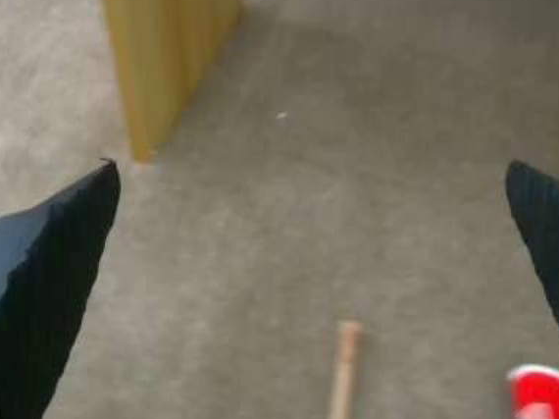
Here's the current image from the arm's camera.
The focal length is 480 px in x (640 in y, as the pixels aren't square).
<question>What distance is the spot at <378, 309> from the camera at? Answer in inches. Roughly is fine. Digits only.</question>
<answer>21</answer>
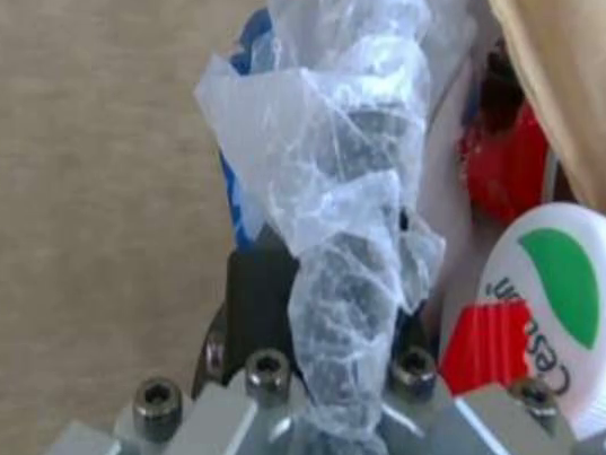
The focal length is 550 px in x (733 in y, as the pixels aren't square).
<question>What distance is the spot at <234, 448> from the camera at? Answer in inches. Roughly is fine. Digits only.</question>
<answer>3</answer>
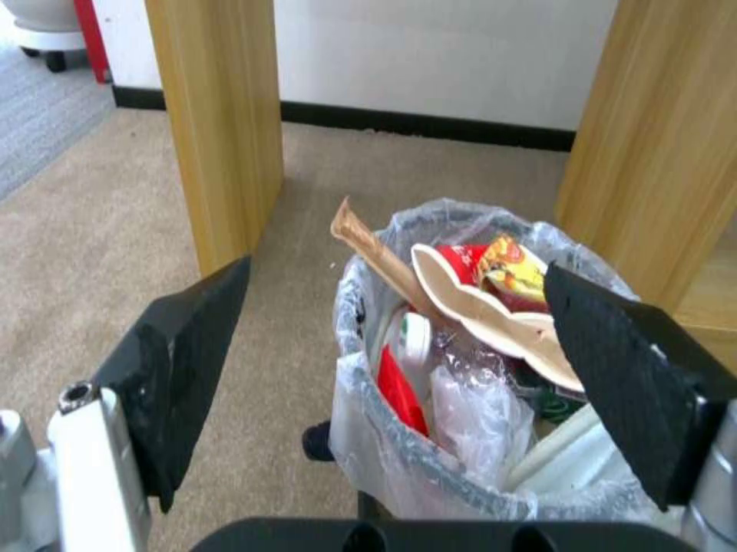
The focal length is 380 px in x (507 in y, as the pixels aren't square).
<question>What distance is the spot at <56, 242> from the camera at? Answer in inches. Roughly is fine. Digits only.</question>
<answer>28</answer>
